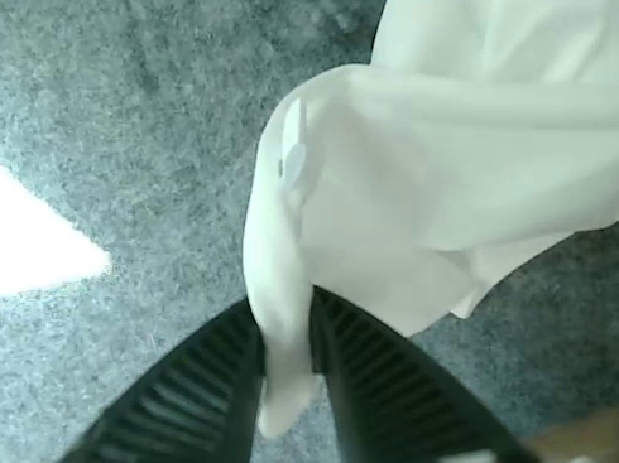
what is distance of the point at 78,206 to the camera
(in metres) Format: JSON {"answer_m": 0.190}
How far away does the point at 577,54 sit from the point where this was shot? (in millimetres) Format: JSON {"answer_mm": 131}
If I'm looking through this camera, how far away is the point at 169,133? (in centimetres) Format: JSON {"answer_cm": 17.8}
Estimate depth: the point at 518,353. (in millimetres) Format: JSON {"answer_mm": 181}
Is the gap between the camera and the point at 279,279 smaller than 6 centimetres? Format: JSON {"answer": false}
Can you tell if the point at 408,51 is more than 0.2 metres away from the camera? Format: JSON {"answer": false}
